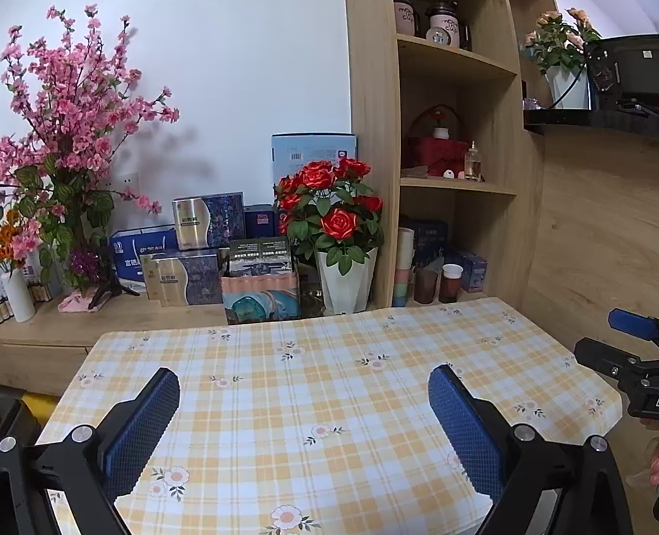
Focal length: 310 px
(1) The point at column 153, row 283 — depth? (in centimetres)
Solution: Approx. 87.1 centimetres.
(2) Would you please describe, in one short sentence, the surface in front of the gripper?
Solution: It is a table covered with a yellow and white checked cloth with a floral pattern.
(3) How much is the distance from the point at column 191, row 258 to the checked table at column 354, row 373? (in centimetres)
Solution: Approx. 57.5 centimetres.
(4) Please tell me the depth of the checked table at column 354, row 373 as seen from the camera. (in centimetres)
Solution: Approx. 59.1 centimetres.
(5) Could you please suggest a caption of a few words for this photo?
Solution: Robot grippers over a cleared table
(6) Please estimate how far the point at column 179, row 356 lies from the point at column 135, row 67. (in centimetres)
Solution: Approx. 99.4 centimetres.
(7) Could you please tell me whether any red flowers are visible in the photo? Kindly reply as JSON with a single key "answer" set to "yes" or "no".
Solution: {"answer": "yes"}
